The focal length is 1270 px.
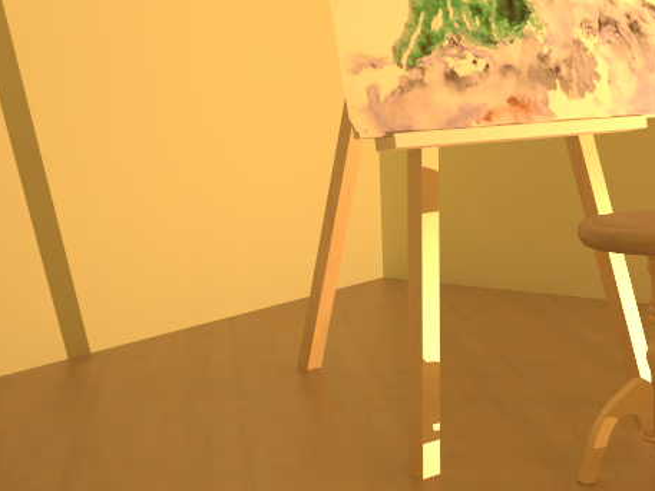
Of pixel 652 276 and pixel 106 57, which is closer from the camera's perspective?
pixel 652 276

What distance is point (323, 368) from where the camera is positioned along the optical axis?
147 inches

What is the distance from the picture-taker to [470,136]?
2.78 m

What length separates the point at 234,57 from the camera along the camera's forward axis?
176 inches

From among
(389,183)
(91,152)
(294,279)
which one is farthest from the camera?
(389,183)

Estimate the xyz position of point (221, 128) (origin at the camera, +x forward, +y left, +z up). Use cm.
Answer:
(446, 36, 40)

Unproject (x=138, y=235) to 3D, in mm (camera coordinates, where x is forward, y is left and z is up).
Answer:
(4199, 603, 31)

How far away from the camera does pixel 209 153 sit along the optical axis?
4.42m

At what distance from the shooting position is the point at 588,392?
10.9ft

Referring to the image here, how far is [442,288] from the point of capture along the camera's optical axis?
4922mm

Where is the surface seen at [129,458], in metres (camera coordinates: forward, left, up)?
(2.98, 0.45, -0.49)

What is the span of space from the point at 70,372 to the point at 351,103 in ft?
5.21

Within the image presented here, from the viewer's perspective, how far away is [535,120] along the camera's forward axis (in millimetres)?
2902

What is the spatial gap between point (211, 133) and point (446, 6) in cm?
175

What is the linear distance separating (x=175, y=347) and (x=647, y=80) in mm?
1761

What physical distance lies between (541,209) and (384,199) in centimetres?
73

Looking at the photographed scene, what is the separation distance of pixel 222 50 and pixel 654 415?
2318 millimetres

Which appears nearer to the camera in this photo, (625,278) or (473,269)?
(625,278)

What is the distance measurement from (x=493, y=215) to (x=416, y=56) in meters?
2.16

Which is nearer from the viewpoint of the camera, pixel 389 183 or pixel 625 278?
pixel 625 278

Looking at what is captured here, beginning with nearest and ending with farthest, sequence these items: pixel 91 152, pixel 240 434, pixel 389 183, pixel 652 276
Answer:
pixel 652 276 → pixel 240 434 → pixel 91 152 → pixel 389 183

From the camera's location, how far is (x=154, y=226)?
13.9ft

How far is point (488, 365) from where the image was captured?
3.68 m
